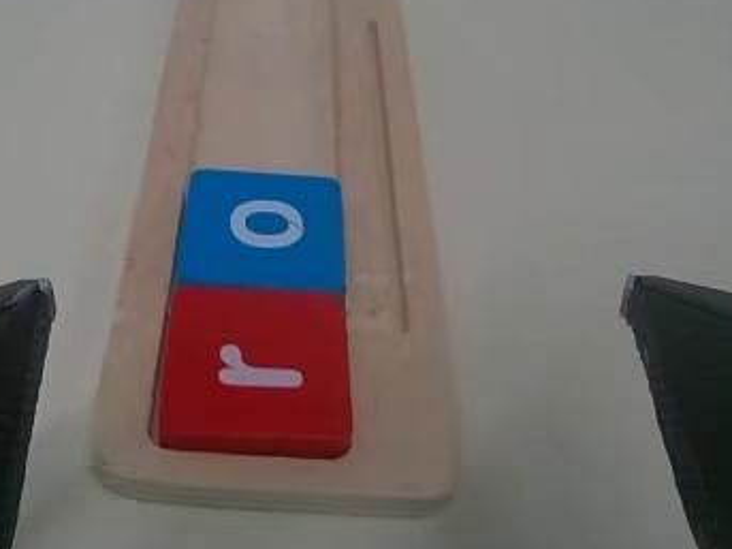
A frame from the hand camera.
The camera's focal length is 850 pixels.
Operator: is pixel (383, 122) behind pixel (225, 171) depth-wise
Answer in JSON.
Robot: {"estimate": true}
Operator: For my depth test, please say which of pixel (378, 419) and pixel (419, 139) is the farther object. Answer in JSON.
Robot: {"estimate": "pixel (419, 139)"}
Operator: Distance of pixel (146, 101) from camera < 12 centimetres? Answer in JSON.
Robot: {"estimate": false}
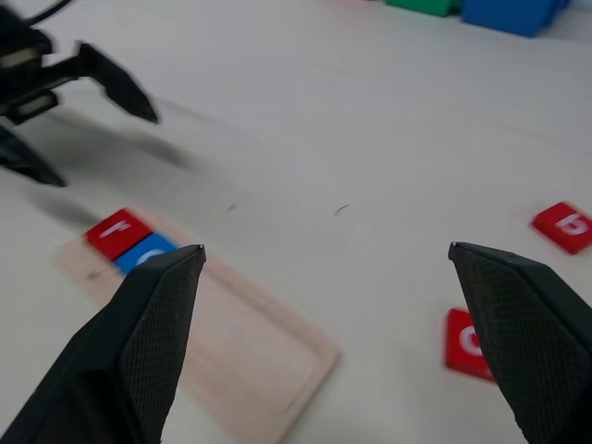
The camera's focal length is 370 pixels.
Operator: is pixel (405, 419) behind pixel (296, 307) depth-wise
Answer in JSON.
Robot: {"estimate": false}
Operator: For my depth test, please say which of pixel (80, 211) and pixel (125, 252) is the farther object. Answer in JSON.
Robot: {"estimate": "pixel (80, 211)"}
Operator: Distance of pixel (215, 395) from camera < 9 centimetres? Answer in JSON.
Robot: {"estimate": false}
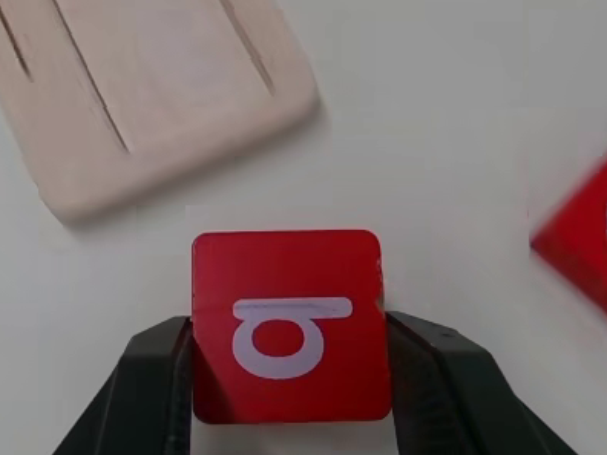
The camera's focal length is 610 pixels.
Operator: is pixel (109, 227) behind pixel (337, 258) depth-wise
Answer in JSON.
Robot: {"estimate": true}
Operator: For my depth test, please say which of pixel (201, 376) and pixel (500, 296) is the farther object. Answer in JSON.
Robot: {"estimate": "pixel (500, 296)"}
Operator: Distance of pixel (233, 78) from camera < 30 centimetres? Answer in JSON.
Robot: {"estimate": true}
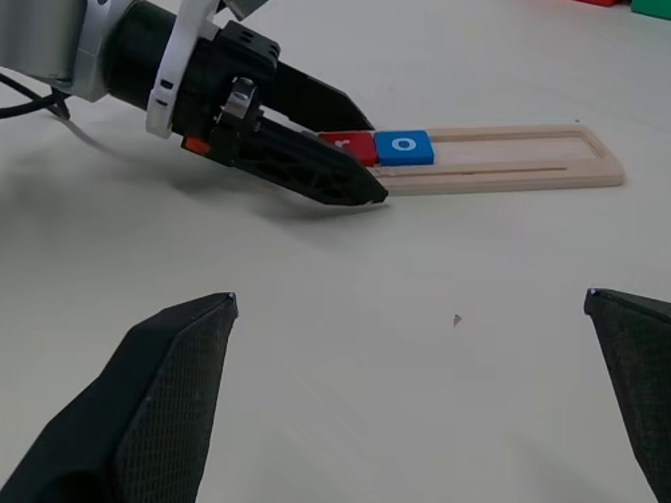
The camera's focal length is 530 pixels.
Operator: is pixel (259, 63) behind pixel (310, 116) depth-wise
Answer in JSON.
Robot: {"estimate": false}
Operator: For my depth test, please say which of pixel (342, 116) and pixel (644, 382) is the farther object. Answer in JSON.
Robot: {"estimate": "pixel (342, 116)"}
Operator: Distance of pixel (603, 170) from camera < 10 centimetres? Answer in JSON.
Robot: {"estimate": false}
